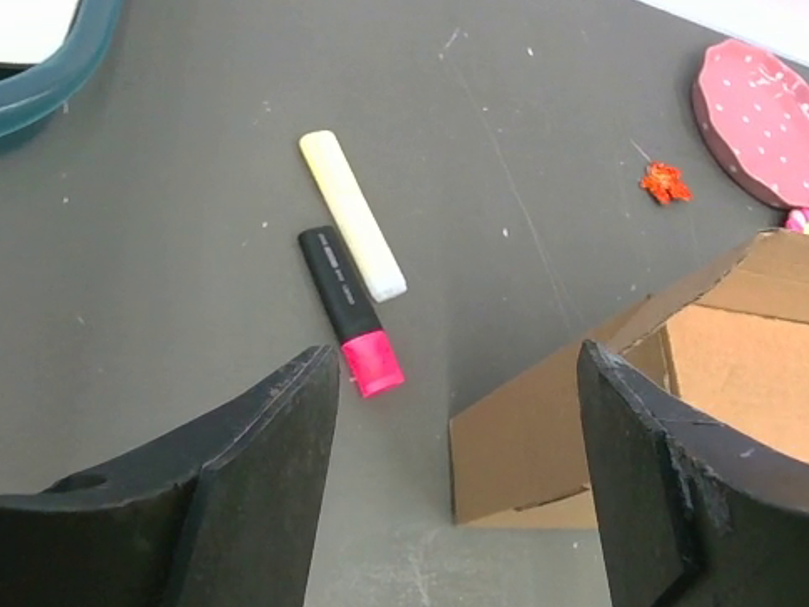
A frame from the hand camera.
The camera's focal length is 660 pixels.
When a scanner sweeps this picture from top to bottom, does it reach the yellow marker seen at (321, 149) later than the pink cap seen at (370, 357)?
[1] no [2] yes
[1]
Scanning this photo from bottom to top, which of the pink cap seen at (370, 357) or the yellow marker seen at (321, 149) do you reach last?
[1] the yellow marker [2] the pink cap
[1]
